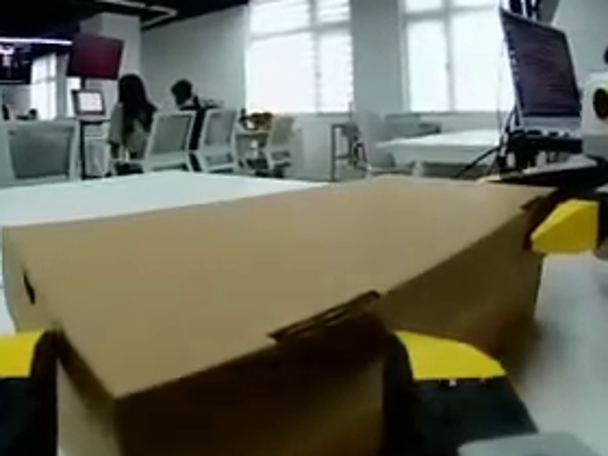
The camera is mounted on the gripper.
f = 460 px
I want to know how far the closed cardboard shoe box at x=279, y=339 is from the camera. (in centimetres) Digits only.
11.2
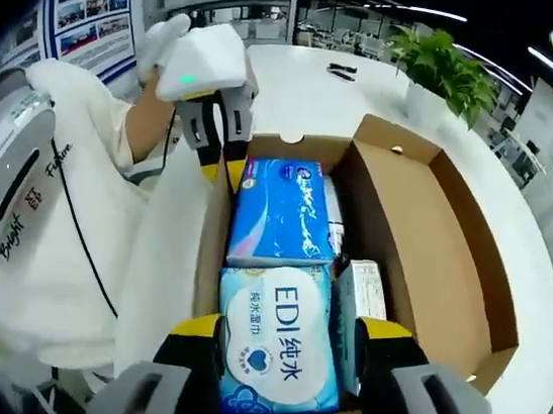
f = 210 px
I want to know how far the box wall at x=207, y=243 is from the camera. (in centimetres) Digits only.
16.2
